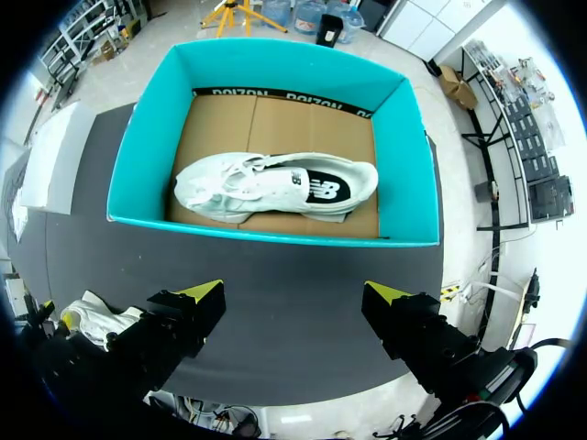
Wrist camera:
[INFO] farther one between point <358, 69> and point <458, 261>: Point <458, 261>
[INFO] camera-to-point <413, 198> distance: 25.6 cm
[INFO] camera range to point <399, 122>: 27.7 cm
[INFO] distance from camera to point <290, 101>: 34.8 cm
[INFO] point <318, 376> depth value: 30.6 cm
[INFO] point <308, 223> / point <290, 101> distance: 24.9 cm
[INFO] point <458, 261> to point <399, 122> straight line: 178.5 cm
